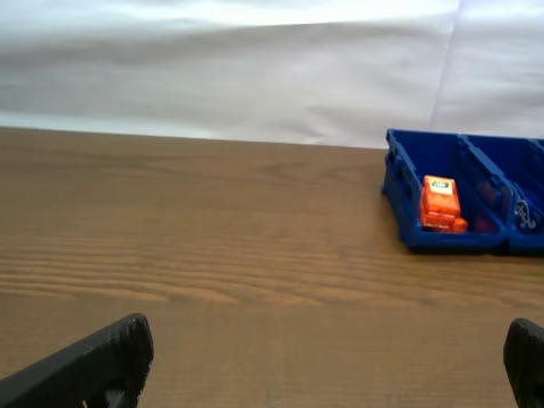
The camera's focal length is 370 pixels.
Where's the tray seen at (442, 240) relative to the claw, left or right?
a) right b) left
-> a)
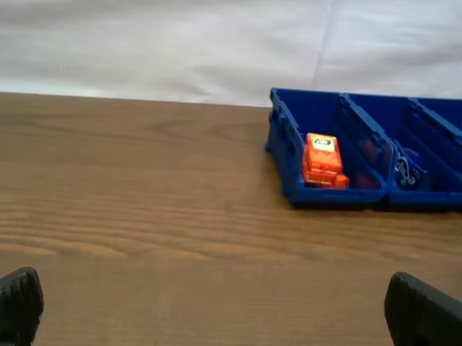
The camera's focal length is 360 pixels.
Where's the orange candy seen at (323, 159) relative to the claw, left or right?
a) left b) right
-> b)
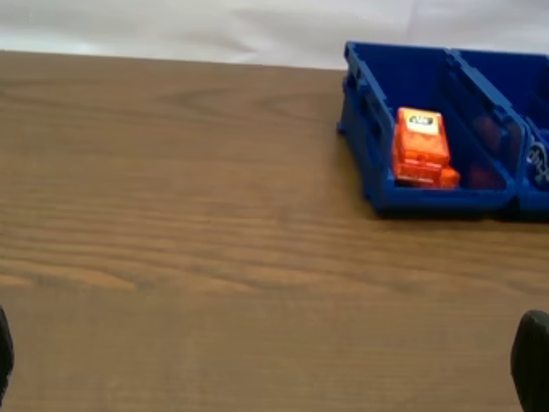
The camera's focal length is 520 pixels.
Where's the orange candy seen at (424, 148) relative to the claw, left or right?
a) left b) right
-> b)
